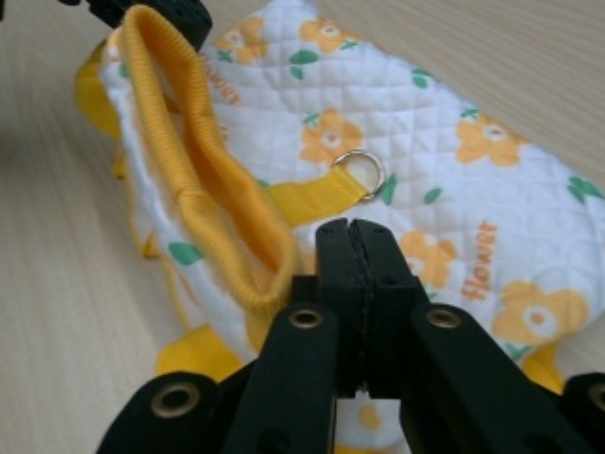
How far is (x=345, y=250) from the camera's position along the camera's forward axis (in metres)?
0.08

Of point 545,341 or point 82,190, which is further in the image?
point 82,190

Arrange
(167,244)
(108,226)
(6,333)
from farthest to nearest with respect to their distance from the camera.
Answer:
1. (108,226)
2. (6,333)
3. (167,244)

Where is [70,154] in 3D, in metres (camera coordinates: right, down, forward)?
(-0.127, -0.040, 0.227)

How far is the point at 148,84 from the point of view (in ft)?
0.37

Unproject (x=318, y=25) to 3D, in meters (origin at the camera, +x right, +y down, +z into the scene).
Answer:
(0.008, -0.094, 0.191)

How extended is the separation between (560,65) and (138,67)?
229 mm

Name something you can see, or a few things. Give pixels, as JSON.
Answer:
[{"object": "ribbed yellow band", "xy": [207, 178]}, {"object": "metal D-ring", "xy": [360, 173]}]

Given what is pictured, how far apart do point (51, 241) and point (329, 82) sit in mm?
149

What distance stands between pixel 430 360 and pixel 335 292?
0.02 metres

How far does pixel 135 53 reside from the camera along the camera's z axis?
0.11 metres

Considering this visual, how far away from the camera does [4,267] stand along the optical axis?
19.1cm

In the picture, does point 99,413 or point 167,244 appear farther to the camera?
point 99,413

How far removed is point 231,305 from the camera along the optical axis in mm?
95

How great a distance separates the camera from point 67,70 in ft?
0.89

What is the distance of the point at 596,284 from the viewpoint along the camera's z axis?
5.00 inches

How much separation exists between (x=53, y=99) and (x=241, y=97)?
0.449ft

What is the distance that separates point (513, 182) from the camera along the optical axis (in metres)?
0.15
